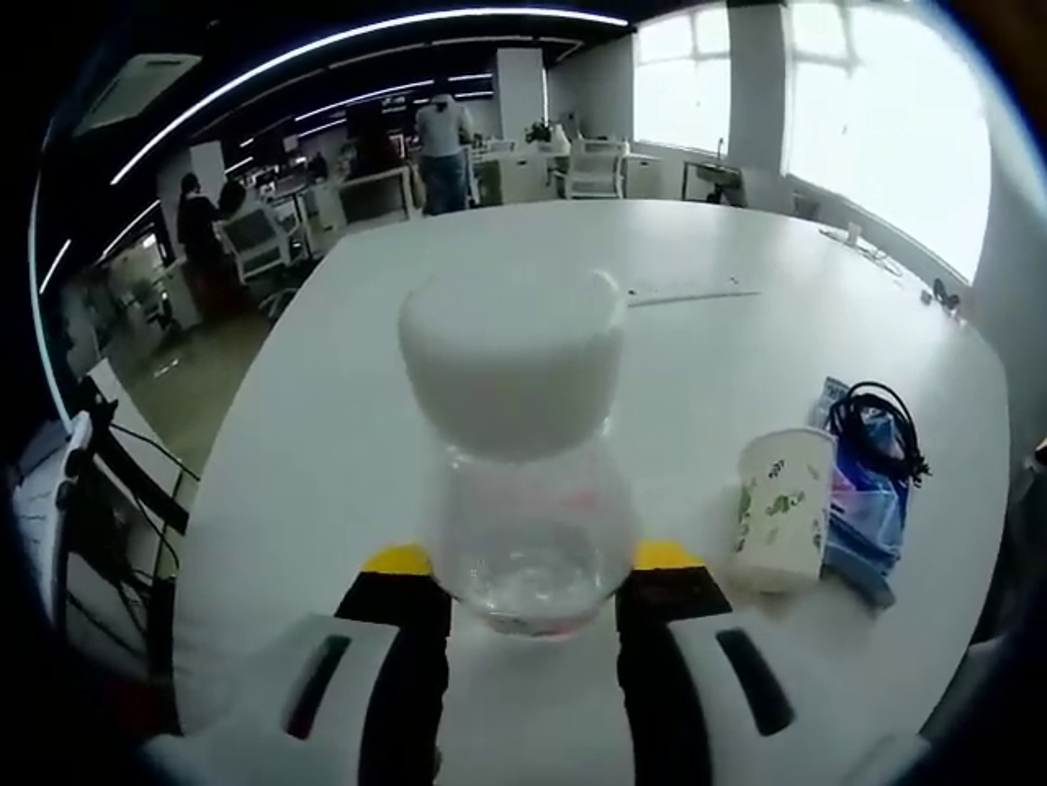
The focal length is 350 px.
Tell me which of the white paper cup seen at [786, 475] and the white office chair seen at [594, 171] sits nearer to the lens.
the white paper cup

